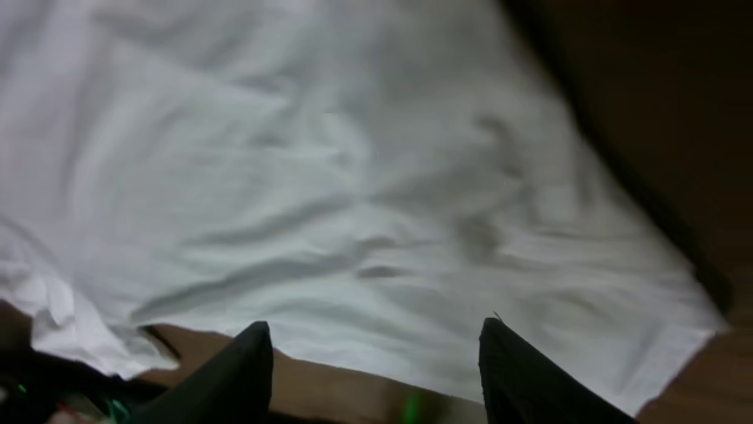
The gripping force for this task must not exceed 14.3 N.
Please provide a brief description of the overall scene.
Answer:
A large piece of pale, creased fabric lies spread across a brown surface and fills most of the view. Two black gripper fingers appear at the lower edge, and the upper right area is dark. The image is somewhat blurred.
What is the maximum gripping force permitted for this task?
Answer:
The maximum permitted gripping force is 14.3 N.
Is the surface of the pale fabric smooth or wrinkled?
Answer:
Wrinkled
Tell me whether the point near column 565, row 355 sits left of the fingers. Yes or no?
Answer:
No
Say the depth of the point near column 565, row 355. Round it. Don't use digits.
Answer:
Twenty-four centimetres
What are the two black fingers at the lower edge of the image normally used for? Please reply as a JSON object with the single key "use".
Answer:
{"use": "grasping and holding objects"}
